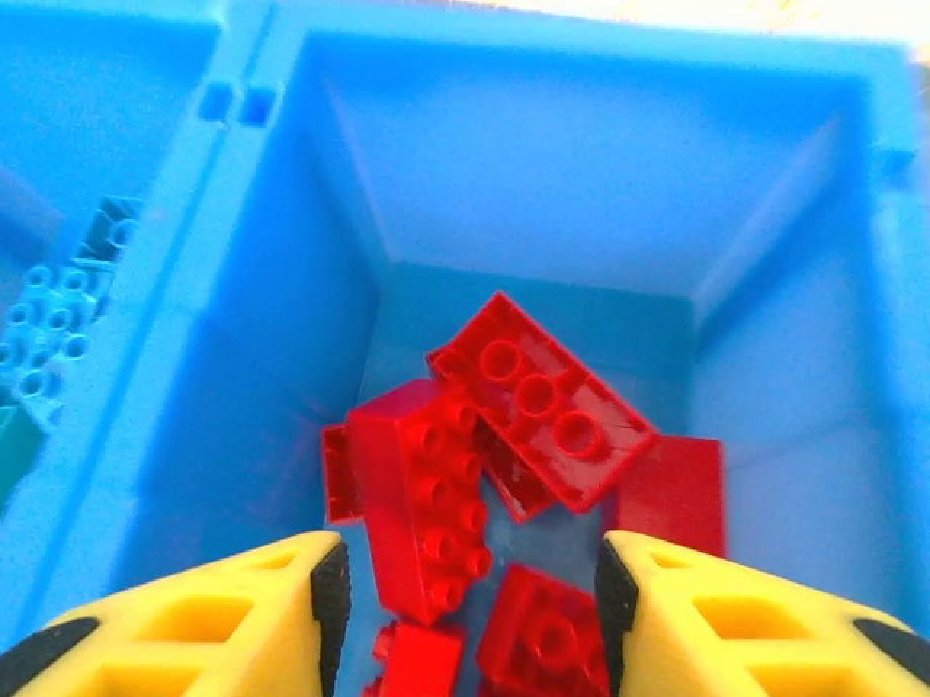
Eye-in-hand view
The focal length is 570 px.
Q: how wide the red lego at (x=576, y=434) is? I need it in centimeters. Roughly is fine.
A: 3
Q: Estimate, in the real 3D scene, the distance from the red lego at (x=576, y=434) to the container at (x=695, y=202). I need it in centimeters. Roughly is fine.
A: 8
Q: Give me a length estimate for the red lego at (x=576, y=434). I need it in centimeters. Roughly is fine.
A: 6
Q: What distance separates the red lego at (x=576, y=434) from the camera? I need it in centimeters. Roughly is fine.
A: 16
